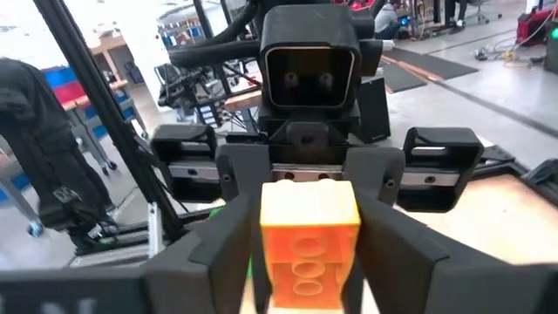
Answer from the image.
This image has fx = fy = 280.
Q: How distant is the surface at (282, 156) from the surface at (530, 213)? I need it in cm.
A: 51.3cm.
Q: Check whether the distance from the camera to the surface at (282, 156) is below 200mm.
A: Yes.
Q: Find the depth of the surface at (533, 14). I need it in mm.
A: 3373mm.
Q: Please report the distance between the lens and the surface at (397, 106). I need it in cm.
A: 309.9cm.
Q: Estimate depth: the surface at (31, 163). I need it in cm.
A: 61.6cm.
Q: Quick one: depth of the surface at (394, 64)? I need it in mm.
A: 4478mm.
